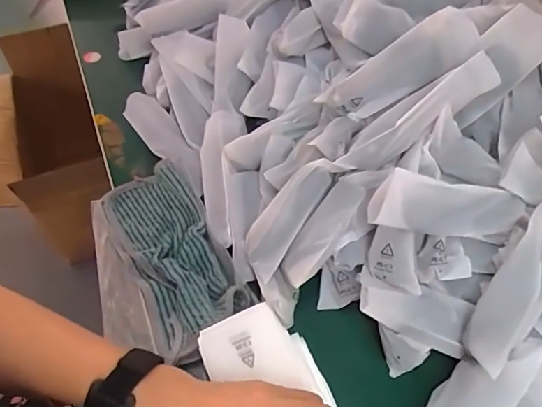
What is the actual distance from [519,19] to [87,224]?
1047 mm

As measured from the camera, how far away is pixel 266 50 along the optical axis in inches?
20.01

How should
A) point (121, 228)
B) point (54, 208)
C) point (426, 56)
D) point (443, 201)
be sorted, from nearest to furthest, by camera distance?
point (443, 201) < point (426, 56) < point (121, 228) < point (54, 208)

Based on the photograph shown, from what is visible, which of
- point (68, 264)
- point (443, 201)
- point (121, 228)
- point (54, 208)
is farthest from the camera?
point (68, 264)

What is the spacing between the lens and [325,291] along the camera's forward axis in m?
0.433

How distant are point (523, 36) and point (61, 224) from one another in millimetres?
1083

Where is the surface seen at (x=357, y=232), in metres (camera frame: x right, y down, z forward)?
(0.082, 0.027, 0.424)

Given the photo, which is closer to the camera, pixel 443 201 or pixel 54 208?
pixel 443 201

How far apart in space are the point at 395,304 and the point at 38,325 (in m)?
0.283

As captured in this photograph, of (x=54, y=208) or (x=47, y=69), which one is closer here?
(x=54, y=208)

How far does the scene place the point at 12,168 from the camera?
1120 mm

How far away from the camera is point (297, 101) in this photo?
467 millimetres

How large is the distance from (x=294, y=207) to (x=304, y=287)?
0.080m

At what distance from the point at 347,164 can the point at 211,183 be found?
0.150 m

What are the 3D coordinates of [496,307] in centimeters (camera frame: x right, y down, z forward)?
(19.1, 8.8, 37.8)

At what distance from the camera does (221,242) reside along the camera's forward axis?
1.455 feet

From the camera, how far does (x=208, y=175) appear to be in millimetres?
485

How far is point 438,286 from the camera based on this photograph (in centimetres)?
39.7

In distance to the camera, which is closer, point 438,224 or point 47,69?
point 438,224

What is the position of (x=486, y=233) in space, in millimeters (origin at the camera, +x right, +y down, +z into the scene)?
(188, 26, 390)

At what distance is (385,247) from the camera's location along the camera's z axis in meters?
0.401

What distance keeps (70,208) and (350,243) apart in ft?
2.900

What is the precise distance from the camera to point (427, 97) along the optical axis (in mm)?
393
